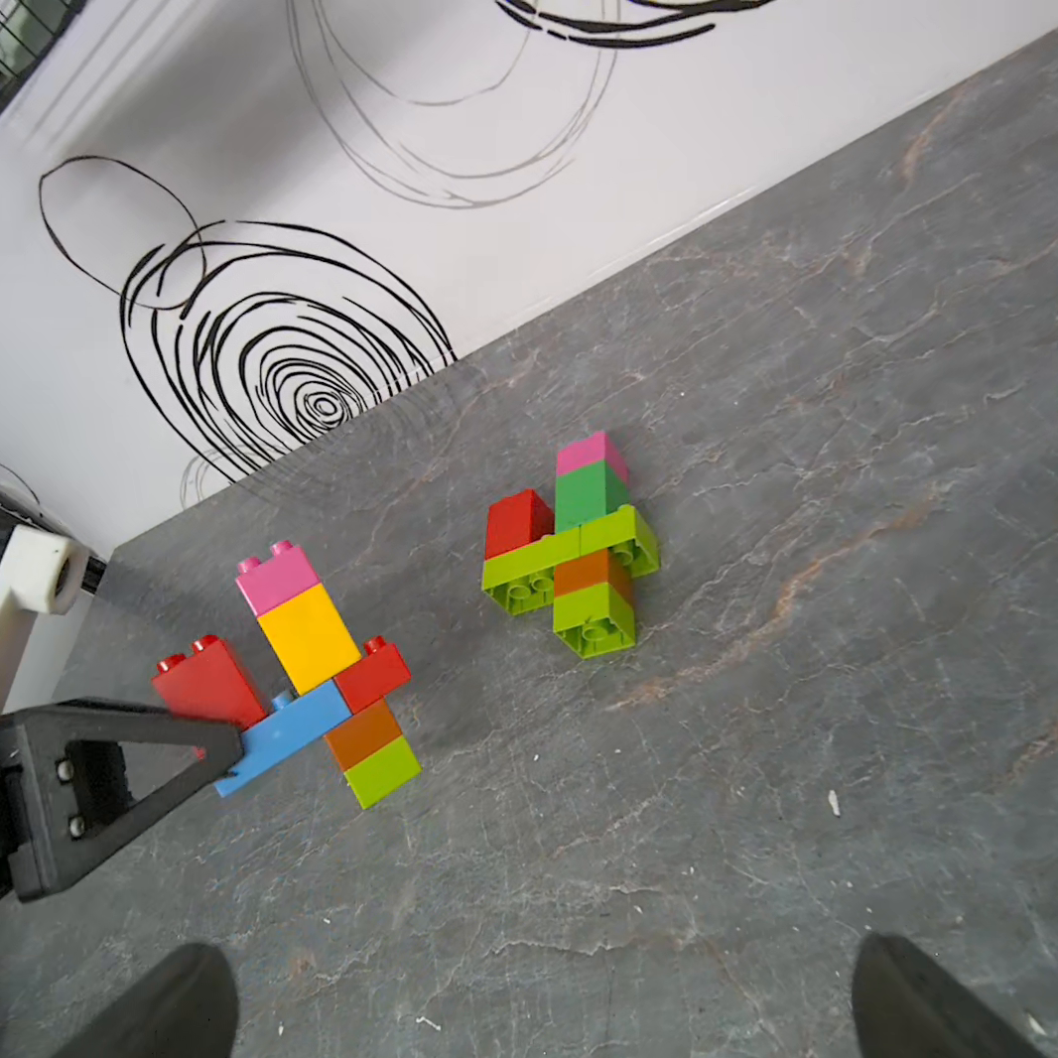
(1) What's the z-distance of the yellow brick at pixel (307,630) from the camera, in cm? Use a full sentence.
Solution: The estimated depth of the yellow brick at pixel (307,630) from the camera is 30.4 centimeters.
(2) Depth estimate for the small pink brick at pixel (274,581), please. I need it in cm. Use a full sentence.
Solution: From where the picture was taken, the small pink brick at pixel (274,581) is about 30.6 centimeters away.
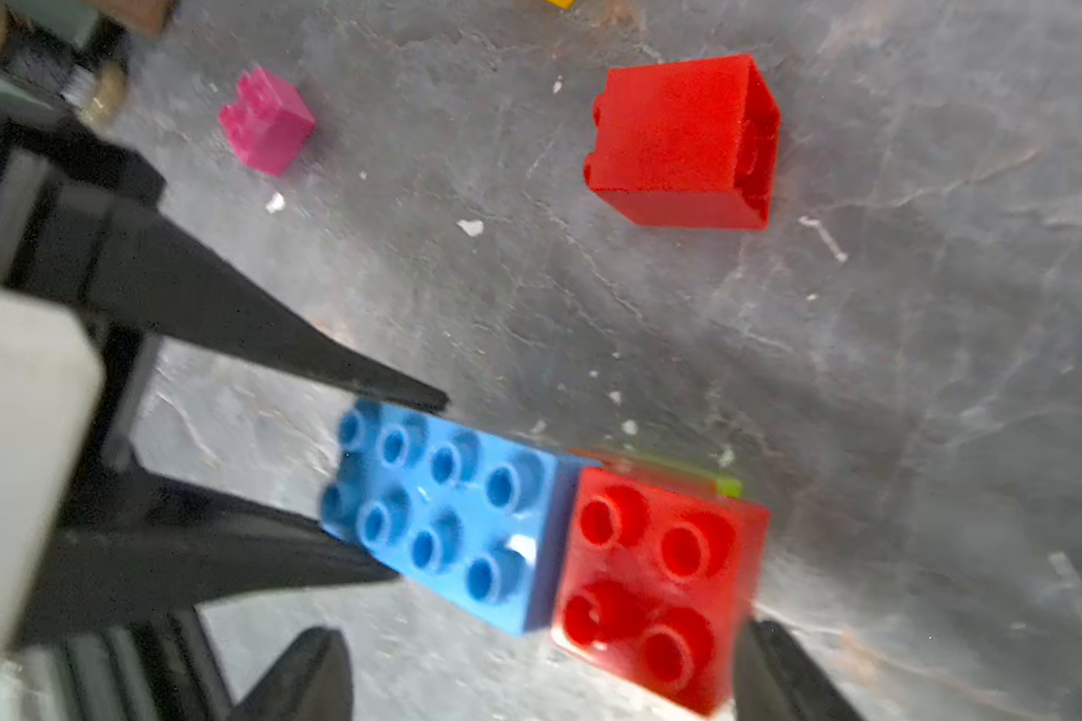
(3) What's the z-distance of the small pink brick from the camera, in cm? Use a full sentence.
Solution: The estimated depth of the small pink brick from the camera is 28.3 centimeters.
